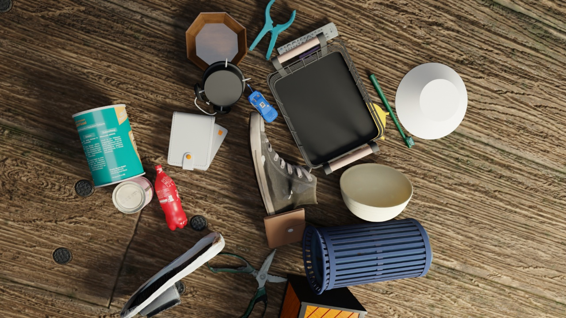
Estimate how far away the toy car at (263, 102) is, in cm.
85.3
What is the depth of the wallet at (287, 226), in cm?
87.2
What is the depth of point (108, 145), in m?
0.757
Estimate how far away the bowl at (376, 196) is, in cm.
87.3
